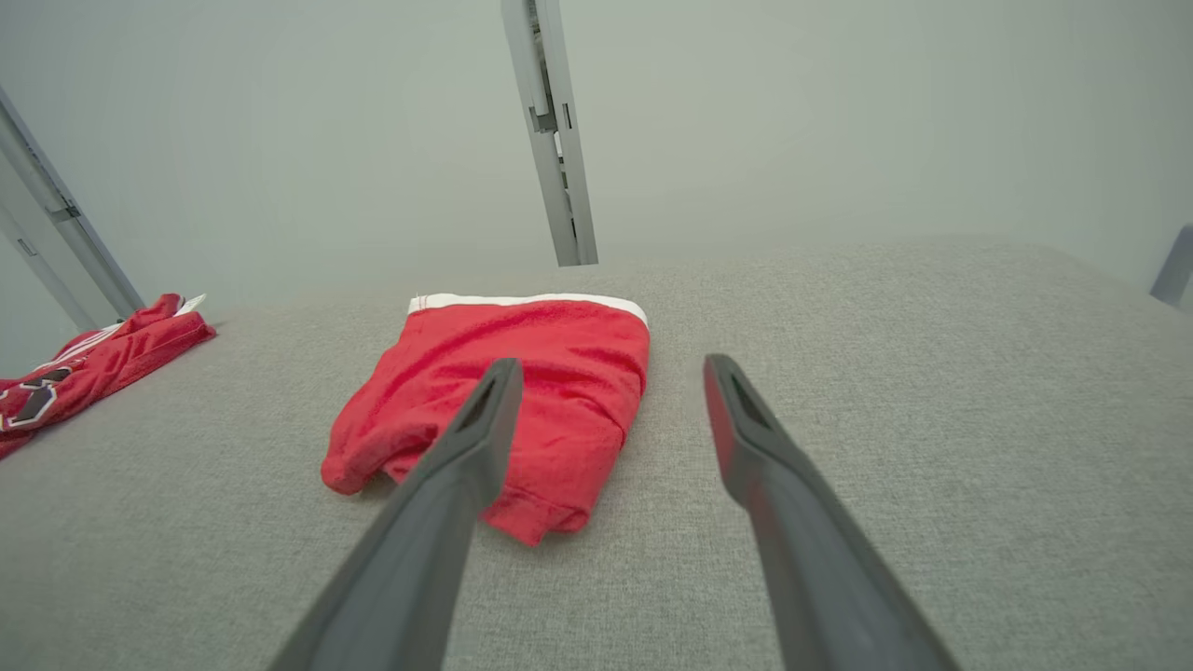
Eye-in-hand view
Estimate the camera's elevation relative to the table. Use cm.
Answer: Approximately 19.7 centimeters.
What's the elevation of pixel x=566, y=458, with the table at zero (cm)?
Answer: Approximately 3.9 centimeters.
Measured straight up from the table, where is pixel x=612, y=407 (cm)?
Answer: Approximately 3.2 centimeters.
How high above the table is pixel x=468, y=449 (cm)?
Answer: Approximately 13.8 centimeters.
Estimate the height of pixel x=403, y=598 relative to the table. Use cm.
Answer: Approximately 14.0 centimeters.
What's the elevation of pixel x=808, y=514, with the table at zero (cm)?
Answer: Approximately 13.2 centimeters.
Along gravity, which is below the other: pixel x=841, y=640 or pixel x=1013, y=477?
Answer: Pixel x=1013, y=477.
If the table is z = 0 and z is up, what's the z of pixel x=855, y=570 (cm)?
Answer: Approximately 13.3 centimeters.
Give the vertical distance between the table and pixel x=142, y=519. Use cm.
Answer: Approximately 0.0 centimeters.
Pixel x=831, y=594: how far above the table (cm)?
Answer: Approximately 13.2 centimeters.
